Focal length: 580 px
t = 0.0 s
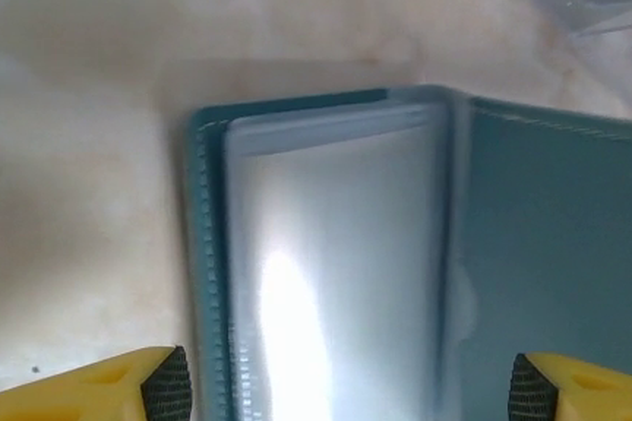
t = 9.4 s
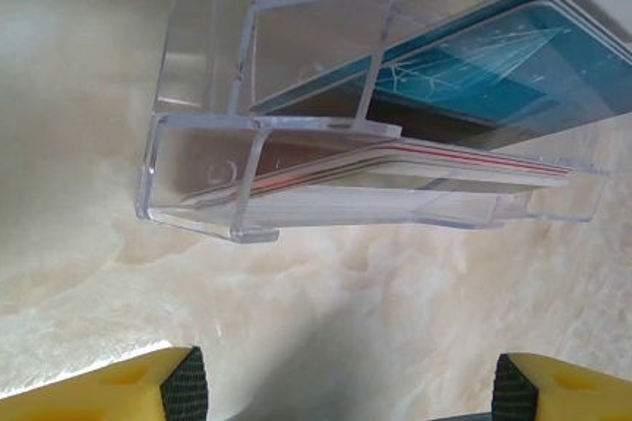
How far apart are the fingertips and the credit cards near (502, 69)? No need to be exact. 6 cm
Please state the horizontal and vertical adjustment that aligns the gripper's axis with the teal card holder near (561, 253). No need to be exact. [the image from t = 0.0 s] right 4 cm; up 0 cm
